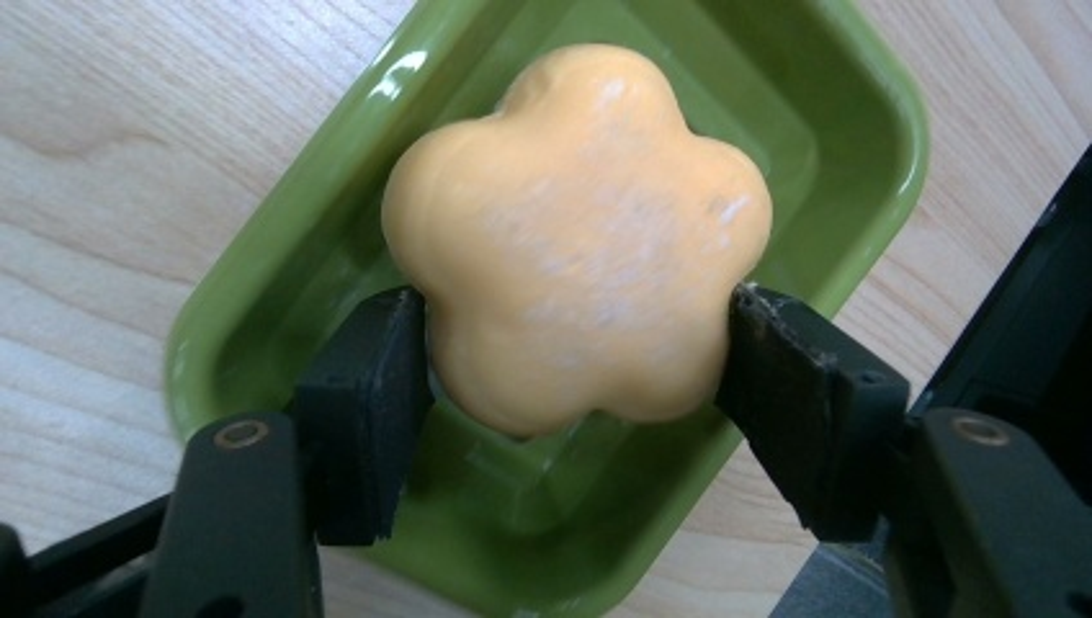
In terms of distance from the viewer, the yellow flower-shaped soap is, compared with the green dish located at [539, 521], closer.
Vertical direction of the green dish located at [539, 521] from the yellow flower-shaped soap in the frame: down
